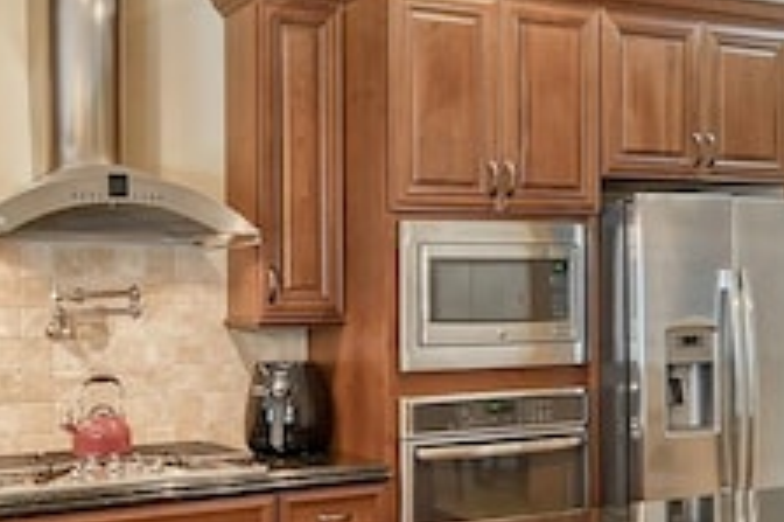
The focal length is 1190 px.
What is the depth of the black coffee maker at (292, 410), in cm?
397.5
